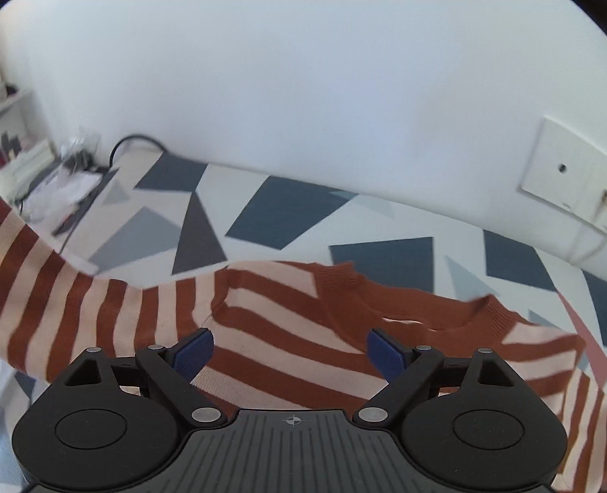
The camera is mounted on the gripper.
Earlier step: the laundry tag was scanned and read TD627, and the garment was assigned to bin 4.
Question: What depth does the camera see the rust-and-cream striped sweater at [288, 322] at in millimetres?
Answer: about 213 mm

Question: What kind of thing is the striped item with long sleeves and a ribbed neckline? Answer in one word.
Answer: Sweater

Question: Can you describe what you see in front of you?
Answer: A rust-and-cream striped long-sleeved top is spread out on a surface with a geometric pattern, in front of a white wall. My black gripper fingers with blue parts are at the bottom of the view. There is some clutter in the background on the left and a white plate on the wall at the right.

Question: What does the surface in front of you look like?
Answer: White with grey and blue geometric shapes

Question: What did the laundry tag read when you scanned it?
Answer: TD627

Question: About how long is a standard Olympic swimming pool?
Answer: 50 metres

